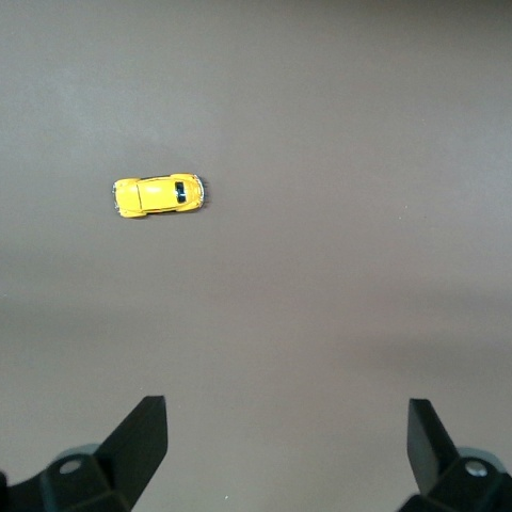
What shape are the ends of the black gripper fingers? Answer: They are angular and narrow to blunt, flat-sided tips.
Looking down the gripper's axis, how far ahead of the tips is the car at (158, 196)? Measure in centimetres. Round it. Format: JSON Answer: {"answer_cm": 34}
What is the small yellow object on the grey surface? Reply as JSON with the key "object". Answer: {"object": "toy car"}
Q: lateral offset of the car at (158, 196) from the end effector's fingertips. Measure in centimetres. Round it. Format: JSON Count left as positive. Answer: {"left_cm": 18}
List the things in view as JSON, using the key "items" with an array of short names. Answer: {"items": ["toy car", "grey surface", "left gripper finger", "right gripper finger"]}
